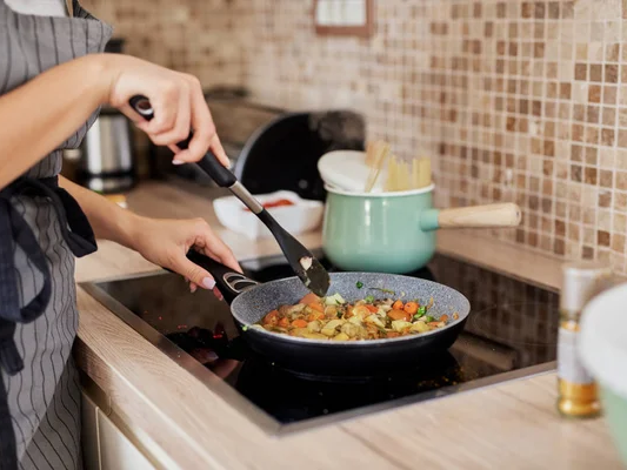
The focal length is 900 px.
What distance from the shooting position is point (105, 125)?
213 centimetres

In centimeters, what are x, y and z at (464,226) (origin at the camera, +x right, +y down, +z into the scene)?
(22, -1, 134)

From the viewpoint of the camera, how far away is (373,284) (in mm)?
1209

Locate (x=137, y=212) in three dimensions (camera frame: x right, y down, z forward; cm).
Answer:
(-38, -5, 192)

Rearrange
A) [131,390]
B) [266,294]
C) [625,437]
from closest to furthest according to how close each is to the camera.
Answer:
[625,437] → [131,390] → [266,294]

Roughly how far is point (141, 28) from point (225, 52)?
0.24 m

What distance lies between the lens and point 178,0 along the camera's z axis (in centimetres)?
236

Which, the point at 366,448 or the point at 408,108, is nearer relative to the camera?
the point at 366,448

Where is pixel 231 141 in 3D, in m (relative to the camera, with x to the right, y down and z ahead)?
(-0.18, -0.21, 1.99)

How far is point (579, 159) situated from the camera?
1428mm

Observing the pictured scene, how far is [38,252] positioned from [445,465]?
485 millimetres

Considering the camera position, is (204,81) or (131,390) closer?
(131,390)

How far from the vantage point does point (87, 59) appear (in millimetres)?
925

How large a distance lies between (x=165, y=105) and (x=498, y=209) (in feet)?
1.85

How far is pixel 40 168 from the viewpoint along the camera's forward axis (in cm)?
104

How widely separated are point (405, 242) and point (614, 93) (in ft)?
1.25

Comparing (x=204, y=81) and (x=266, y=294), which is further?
(x=204, y=81)

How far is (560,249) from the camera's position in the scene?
1.49 metres

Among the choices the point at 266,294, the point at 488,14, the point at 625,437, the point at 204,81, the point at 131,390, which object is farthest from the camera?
the point at 204,81

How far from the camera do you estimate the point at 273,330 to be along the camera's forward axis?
3.52ft

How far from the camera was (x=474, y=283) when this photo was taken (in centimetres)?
139

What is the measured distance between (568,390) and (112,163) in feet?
4.95

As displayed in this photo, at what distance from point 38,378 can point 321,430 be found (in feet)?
1.22
